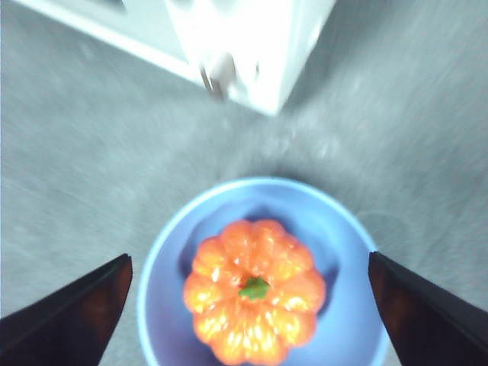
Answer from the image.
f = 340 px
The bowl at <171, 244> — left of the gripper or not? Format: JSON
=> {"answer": true}
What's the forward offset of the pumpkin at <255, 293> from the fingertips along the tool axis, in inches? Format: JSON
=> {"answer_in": 1.8}
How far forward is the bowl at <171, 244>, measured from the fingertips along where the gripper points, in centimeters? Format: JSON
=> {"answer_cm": 7.3}
